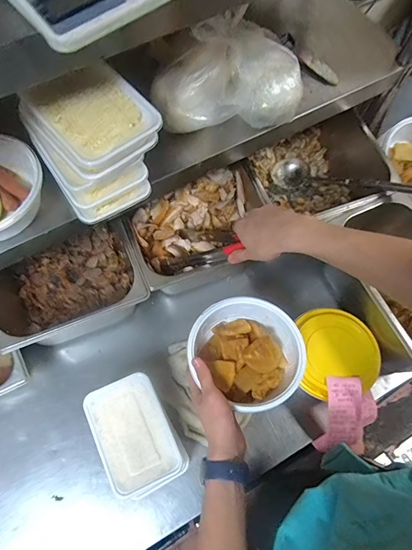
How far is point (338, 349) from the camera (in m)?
0.634
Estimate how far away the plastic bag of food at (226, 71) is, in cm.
53.7
